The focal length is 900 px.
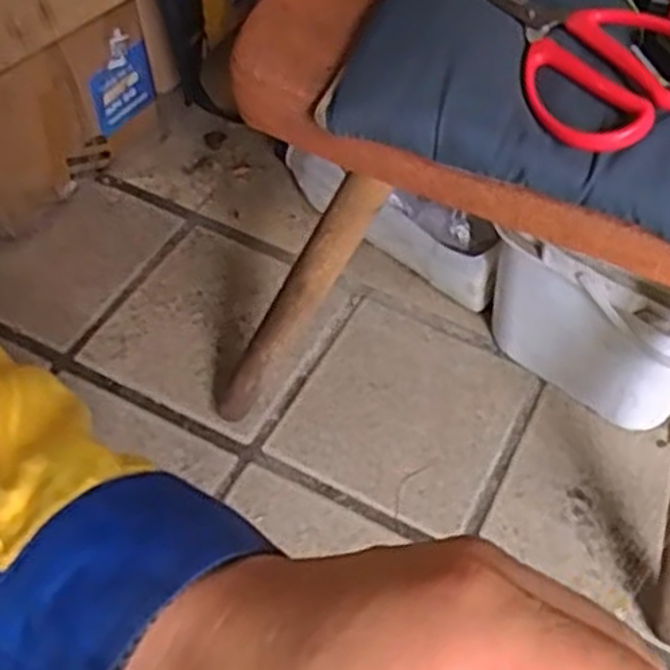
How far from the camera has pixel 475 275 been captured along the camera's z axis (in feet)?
2.88

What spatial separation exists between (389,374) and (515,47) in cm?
45.2

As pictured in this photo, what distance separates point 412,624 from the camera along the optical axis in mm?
229

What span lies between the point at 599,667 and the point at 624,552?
0.61 metres

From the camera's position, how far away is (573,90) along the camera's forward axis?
493mm

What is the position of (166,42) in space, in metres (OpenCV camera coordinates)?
(-0.189, -0.331, 1.013)

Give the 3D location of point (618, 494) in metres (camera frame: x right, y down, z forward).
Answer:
(0.262, 0.145, 0.833)

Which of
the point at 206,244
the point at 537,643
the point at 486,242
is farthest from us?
the point at 206,244

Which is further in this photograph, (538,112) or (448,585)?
(538,112)

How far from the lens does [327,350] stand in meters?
0.92

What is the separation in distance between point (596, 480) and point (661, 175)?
0.44 metres

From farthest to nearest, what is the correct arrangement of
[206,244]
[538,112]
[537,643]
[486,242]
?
[206,244] → [486,242] → [538,112] → [537,643]

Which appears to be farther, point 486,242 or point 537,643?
point 486,242

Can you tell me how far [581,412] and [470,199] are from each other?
0.41 meters

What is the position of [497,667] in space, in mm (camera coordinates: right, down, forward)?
(40, 79, 227)

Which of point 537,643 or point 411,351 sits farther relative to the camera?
point 411,351

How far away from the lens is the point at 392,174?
0.54 meters

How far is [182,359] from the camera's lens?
921 mm

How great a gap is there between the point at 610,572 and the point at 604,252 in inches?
14.83

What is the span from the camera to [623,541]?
80.2 centimetres

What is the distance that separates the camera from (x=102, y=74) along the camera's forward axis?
979 millimetres

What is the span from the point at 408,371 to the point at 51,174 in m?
0.45

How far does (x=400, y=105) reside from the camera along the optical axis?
1.618 ft
